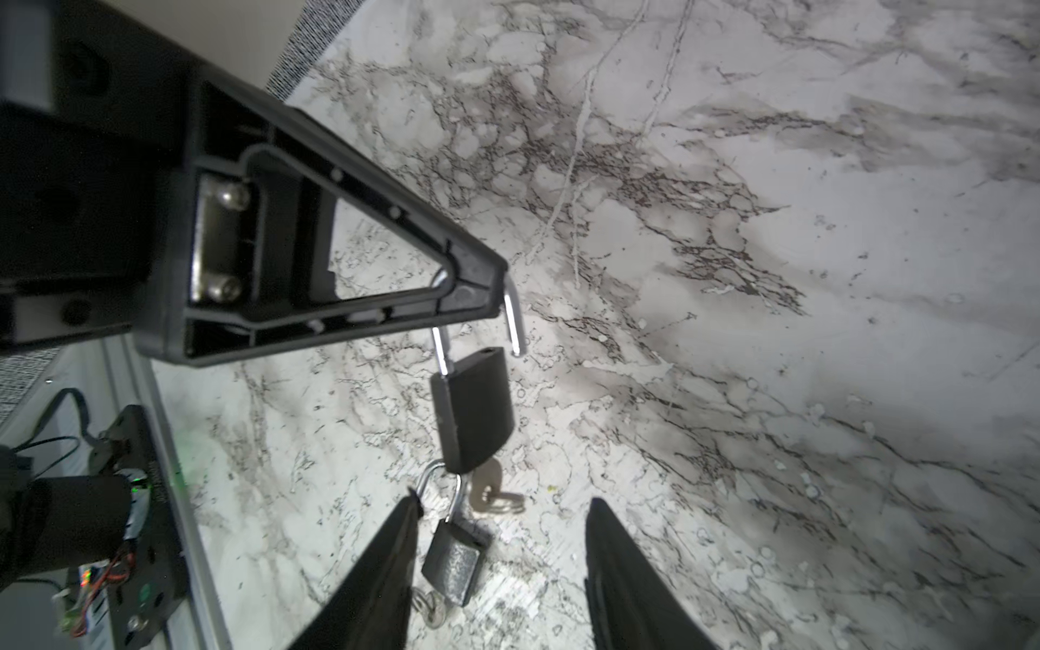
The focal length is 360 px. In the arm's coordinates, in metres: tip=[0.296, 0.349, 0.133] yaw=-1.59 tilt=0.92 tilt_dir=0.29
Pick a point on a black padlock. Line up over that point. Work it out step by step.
Black padlock: pixel (473, 410)
Going straight down, the gripper lands at: (582, 494)
Gap right in the picture ≈ -0.009 m
Gap up in the picture ≈ 0.027 m
Picture right, in the arm's axes = (cos(yaw), sin(yaw)) = (cos(-1.59), sin(-1.59)) = (-0.019, -1.000)
Picture up, in the arm's axes = (-sin(yaw), cos(yaw)) = (1.000, -0.019)
Move = gap right × picture right + gap up × picture up = -0.009 × (-0.019, -1.000) + 0.027 × (1.000, -0.019) = (0.027, 0.008) m
Target = tip + move = (0.296, 0.349) + (0.027, 0.008) = (0.323, 0.357) m
Length of the move = √(0.027² + 0.008²) = 0.028 m
Already lined up (within 0.02 m)? 0.028 ≥ 0.02, so no
